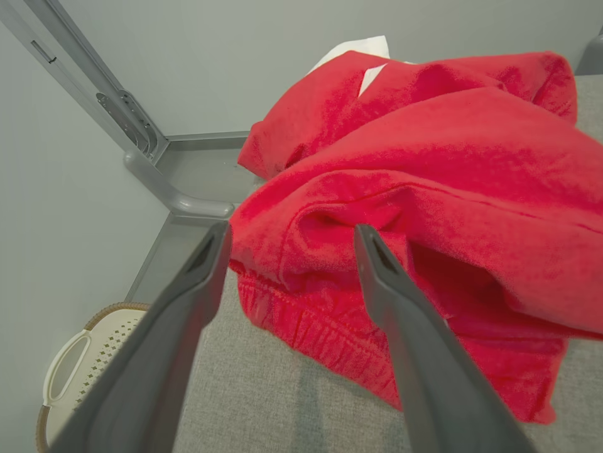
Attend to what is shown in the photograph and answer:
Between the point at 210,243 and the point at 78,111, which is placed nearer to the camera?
the point at 210,243

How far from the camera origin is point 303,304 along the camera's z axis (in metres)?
0.114

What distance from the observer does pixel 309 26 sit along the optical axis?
537 millimetres

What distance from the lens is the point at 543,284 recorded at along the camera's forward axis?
0.335ft

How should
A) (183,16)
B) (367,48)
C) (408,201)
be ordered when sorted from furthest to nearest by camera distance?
(183,16) → (367,48) → (408,201)

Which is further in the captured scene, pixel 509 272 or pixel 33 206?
pixel 33 206

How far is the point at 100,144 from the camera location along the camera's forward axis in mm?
505

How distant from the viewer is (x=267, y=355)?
20.0cm

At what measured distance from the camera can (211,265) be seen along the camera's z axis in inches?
3.22

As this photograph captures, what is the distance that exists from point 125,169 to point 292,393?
54.7 cm

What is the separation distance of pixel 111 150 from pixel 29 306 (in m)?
0.283

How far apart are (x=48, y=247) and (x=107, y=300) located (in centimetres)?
15.5

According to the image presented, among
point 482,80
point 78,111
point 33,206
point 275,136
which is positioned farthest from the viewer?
point 78,111

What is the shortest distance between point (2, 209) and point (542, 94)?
0.603 meters

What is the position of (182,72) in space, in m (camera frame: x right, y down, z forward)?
(-0.269, -0.350, 0.668)

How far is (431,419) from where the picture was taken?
0.060 m

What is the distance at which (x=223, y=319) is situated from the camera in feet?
0.749

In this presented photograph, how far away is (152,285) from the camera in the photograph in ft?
2.115

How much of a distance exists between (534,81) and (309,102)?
149 mm

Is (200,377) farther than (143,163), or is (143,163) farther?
(143,163)

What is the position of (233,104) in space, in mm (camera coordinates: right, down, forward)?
(-161, -293, 721)

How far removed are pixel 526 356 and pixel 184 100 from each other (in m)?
0.802

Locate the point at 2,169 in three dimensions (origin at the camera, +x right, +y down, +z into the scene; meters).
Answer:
(-0.400, -0.076, 0.375)
